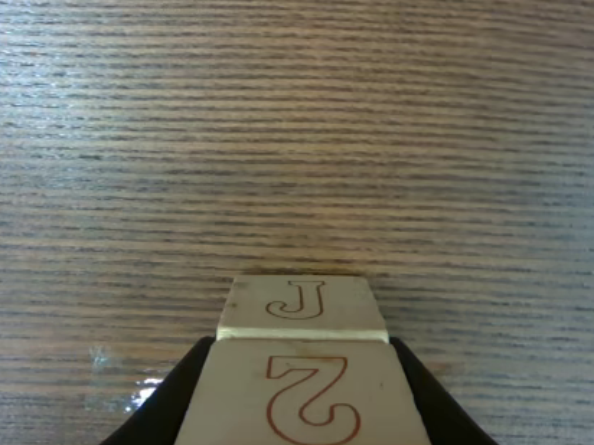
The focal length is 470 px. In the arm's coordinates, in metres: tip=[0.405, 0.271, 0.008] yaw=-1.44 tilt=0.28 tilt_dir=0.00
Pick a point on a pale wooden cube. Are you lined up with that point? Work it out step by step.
Pale wooden cube: pixel (289, 393)
Spot straight below the gripper: (299, 322)
Gap right in the picture ~ -0.003 m
Gap up in the picture ~ 0.009 m (measured parallel to the ground, though from here the point appears below the landing spot)
Picture right, in the arm's axes = (cos(yaw), sin(yaw)) = (cos(-1.44), sin(-1.44)) = (0.130, -0.991)
Picture up, in the arm's axes = (-sin(yaw), cos(yaw)) = (0.991, 0.130)
Move = gap right * picture right + gap up * picture up = -0.003 * (0.130, -0.991) + 0.009 * (0.991, 0.130) = (0.009, 0.004) m
Target = tip + move = (0.405, 0.271) + (0.009, 0.004) = (0.414, 0.275) m
Distance to move = sqrt(0.009**2 + 0.004**2) = 0.010 m
Lined up (within 0.02 m)? 0.010 < 0.02, so yes
